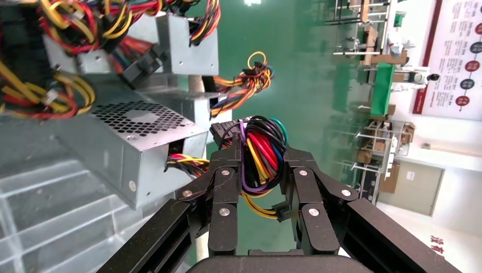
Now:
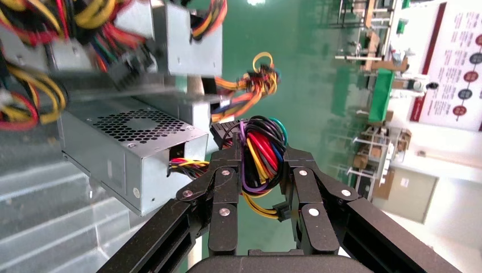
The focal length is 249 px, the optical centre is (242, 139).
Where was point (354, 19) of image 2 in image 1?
[351, 15]
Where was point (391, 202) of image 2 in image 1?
[397, 195]
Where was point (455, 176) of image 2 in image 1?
[461, 167]
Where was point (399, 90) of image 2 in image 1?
[400, 83]
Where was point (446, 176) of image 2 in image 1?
[452, 167]
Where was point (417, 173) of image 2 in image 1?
[422, 165]
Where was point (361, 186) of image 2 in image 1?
[367, 181]
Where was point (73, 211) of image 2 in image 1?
[93, 200]
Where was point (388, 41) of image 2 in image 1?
[386, 34]
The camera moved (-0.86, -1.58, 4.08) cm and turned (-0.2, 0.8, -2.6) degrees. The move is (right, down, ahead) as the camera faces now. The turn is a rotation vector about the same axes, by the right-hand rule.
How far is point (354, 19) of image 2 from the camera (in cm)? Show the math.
In image 1: (351, 15)
Lens distortion: small
Corrected for the turn = (351, 15) rotated by (0.2, -0.8, 2.6) degrees = (353, 20)
Parallax in x = 353 - 354 = -1 px, too small to triangulate
Depth by eye ≈ 449.3 cm
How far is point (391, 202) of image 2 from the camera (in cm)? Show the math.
In image 1: (397, 195)
Lens distortion: small
Corrected for the turn = (397, 195) rotated by (0.2, -0.8, 2.6) degrees = (389, 200)
Parallax in x = 389 - 391 = -2 px, too small to triangulate
Depth by eye ≈ 820.7 cm
